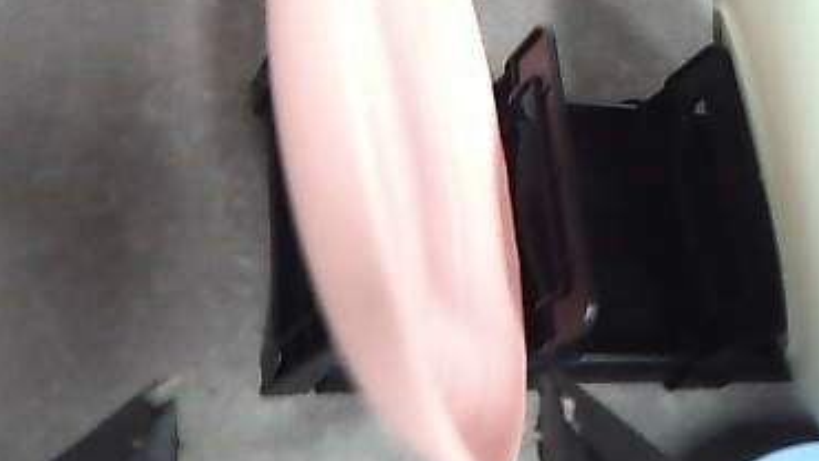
Do you know how far the fingertips are from the black rack located at column 647, row 253? Give it in inches. Tell me briefly.
Answer:
11.9 in, roughly.
fingertips—the pink plate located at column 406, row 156 distance? Give it in inches. Tell me briefly.
Answer:
Something like 8.1 in.
